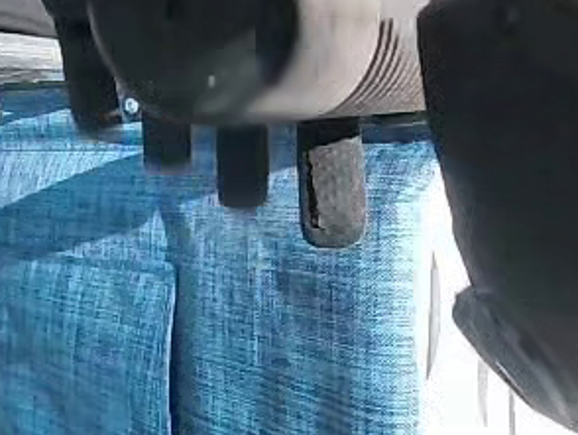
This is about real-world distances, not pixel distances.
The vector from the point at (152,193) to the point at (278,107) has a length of 18.6 centimetres.
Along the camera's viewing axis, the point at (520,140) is 6.7 centimetres out.
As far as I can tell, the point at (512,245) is 7.5 centimetres from the camera.
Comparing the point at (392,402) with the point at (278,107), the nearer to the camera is the point at (278,107).
